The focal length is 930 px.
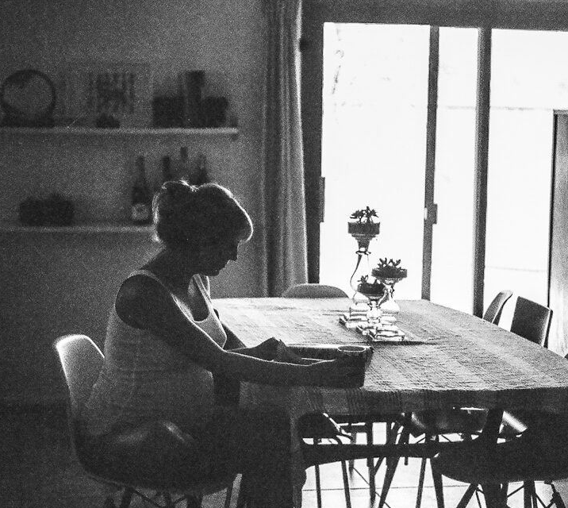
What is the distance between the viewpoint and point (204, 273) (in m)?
2.59

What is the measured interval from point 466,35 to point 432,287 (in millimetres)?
1443

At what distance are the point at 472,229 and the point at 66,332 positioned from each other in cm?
237

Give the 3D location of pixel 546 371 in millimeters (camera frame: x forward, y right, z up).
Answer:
(2666, 754, -339)

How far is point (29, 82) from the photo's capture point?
4.90 m

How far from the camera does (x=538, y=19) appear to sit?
5.23 metres

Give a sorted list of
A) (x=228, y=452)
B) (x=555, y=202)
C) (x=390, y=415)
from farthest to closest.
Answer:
1. (x=555, y=202)
2. (x=390, y=415)
3. (x=228, y=452)

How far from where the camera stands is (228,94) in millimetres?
5072

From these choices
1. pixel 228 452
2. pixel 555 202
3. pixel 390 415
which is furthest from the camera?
pixel 555 202

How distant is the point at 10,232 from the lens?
16.0 ft

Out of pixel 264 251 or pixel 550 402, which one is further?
pixel 264 251

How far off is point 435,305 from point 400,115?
1670 millimetres

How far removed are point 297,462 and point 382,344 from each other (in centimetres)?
73

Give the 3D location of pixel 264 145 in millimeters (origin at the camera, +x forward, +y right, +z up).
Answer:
(4955, -104, 577)

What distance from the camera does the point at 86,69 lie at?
4.96 metres

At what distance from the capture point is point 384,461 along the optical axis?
14.4 ft

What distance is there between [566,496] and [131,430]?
2114mm

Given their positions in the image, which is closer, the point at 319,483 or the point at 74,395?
the point at 74,395

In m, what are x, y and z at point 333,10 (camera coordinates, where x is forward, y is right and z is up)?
(5.09, 0.27, 1.33)

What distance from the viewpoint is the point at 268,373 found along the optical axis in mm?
2406

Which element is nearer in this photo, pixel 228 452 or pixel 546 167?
pixel 228 452

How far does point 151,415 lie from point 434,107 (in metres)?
3.26

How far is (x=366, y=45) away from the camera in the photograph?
5.20m
